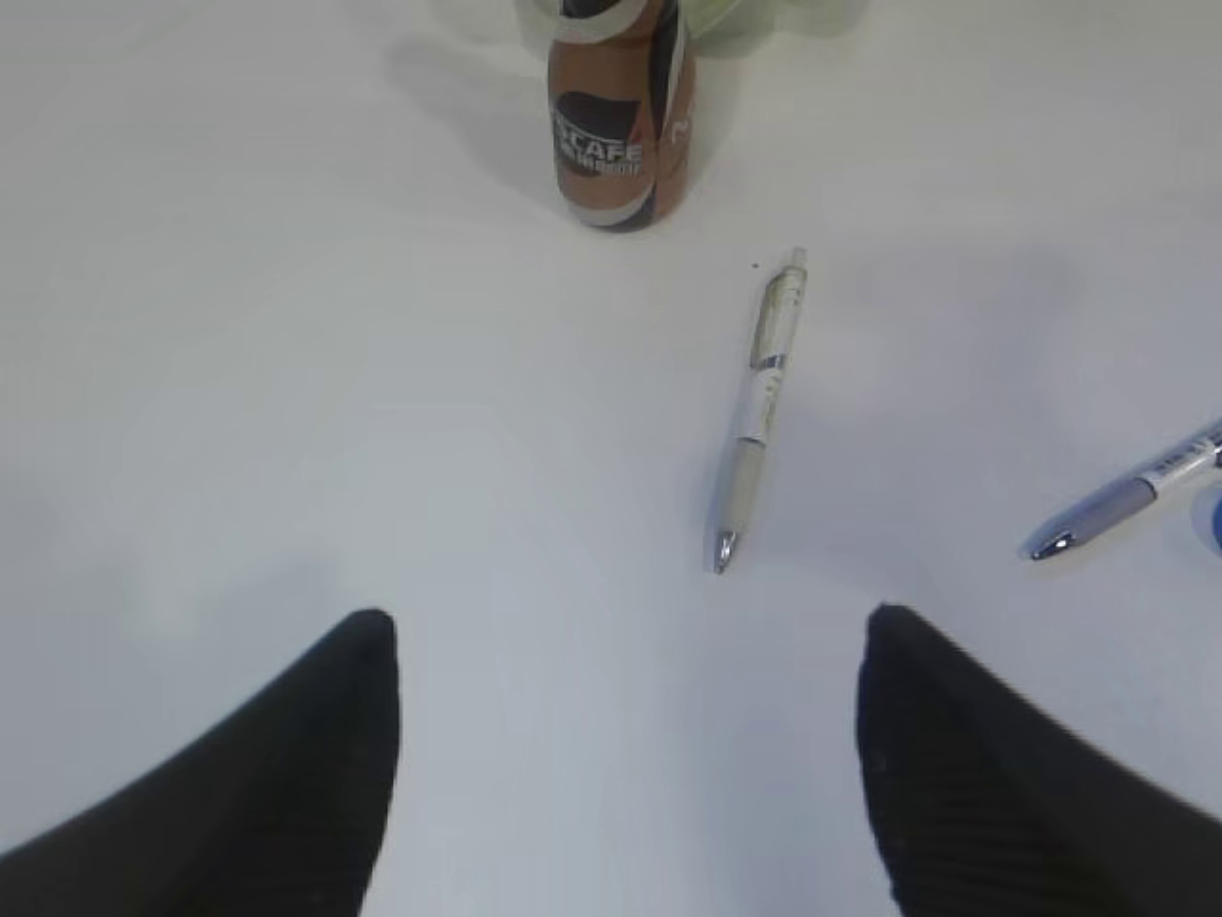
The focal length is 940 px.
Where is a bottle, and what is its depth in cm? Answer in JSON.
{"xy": [621, 67], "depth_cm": 32.8}
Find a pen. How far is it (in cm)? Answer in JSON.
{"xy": [783, 300], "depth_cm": 39.6}
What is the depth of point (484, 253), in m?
0.413
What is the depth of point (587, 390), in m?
0.390
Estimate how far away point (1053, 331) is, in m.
0.399
